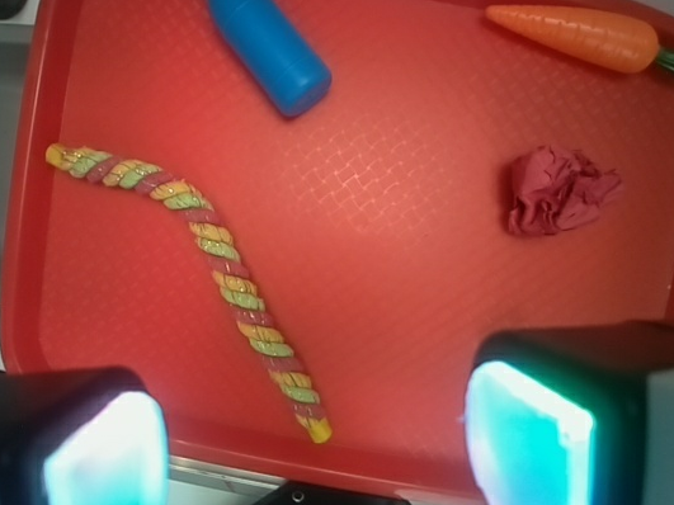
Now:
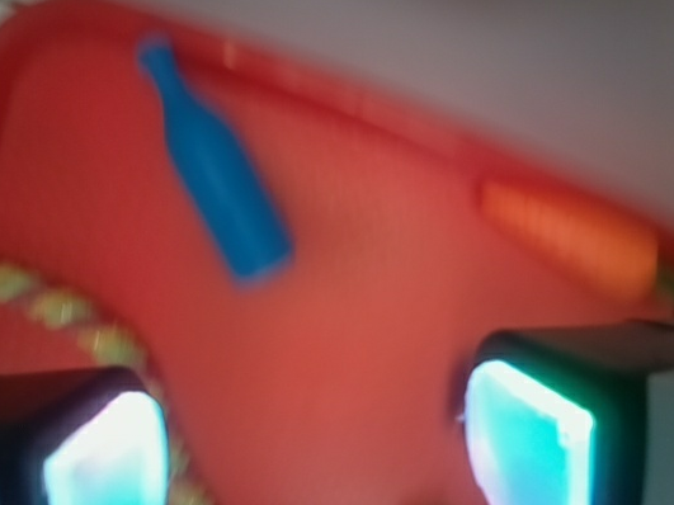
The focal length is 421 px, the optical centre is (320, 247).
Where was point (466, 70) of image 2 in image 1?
out of view
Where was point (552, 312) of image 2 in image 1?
[580, 109]
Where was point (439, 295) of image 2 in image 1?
[471, 107]
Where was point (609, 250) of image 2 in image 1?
[611, 30]
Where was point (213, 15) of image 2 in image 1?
out of view
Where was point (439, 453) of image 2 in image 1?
[506, 265]
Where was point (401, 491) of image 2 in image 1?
[477, 311]
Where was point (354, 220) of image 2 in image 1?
[382, 53]
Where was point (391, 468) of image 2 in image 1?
[462, 287]
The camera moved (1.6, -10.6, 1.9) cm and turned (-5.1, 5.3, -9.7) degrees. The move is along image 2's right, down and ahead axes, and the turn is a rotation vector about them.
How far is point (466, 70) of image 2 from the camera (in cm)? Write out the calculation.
Same point in image 1: out of view, so can't triangulate
Depth ≈ 19.1 cm
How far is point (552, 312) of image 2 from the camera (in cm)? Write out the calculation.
Same point in image 1: (580, 109)
Lens distortion: too large to triangulate
Depth ≈ 21.1 cm
